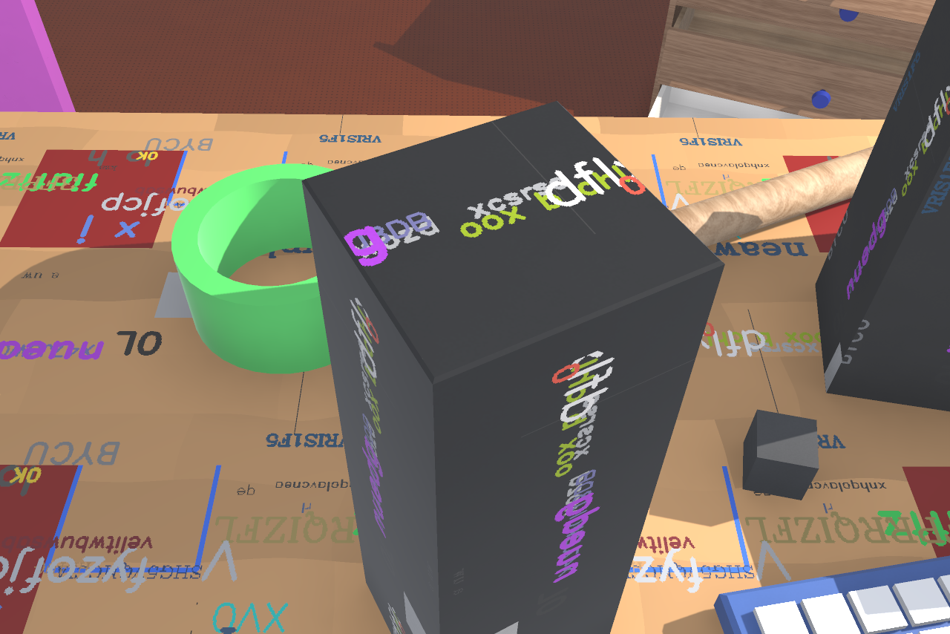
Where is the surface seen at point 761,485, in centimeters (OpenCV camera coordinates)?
(12.3, 7.2, 38.8)

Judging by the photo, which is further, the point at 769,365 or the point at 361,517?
the point at 769,365

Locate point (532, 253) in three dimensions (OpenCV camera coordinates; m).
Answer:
(0.012, -0.014, 0.192)

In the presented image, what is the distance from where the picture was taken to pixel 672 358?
0.689ft

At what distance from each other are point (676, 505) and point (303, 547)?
15.9 cm

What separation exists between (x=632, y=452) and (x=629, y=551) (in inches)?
2.50

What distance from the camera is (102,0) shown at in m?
1.879

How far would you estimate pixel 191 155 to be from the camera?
0.543 metres

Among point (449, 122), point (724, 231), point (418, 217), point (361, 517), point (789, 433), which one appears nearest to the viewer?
point (418, 217)

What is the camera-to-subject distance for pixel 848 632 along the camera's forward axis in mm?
333

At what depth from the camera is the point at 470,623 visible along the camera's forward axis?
259 millimetres

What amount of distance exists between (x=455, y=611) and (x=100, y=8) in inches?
75.62

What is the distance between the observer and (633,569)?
36.7 cm

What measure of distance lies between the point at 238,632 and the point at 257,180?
0.718ft

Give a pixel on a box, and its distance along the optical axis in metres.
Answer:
(505, 369), 0.178 metres

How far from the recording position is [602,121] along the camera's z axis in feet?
1.882

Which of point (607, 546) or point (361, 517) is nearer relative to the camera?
point (607, 546)

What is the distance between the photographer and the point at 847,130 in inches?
22.51
